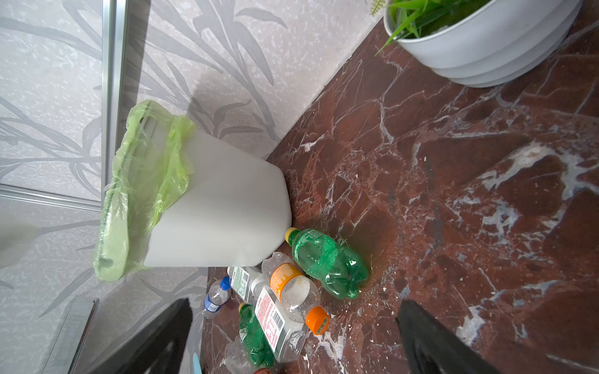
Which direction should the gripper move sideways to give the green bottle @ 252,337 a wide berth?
right
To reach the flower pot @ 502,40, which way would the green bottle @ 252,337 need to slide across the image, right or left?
right
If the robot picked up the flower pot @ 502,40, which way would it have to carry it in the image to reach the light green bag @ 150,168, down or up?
down
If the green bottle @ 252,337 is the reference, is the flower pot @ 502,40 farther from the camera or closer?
closer
